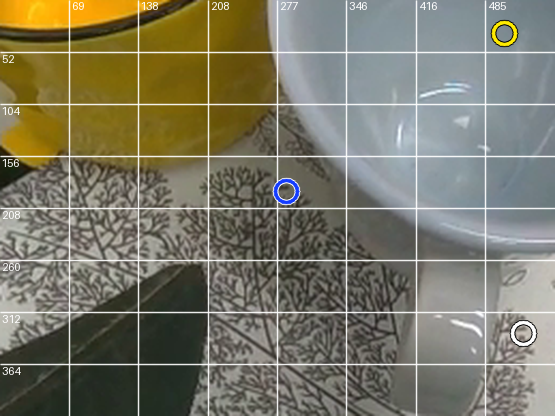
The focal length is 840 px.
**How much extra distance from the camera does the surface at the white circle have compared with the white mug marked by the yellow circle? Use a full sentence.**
From the viewpoint, the surface at the white circle is farther than the white mug marked by the yellow circle by approximately 1.2 inches.

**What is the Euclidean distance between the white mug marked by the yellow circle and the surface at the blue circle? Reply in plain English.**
Straight-line distance, the white mug marked by the yellow circle to the surface at the blue circle: 3.0 inches.

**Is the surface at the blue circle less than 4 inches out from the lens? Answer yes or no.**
no

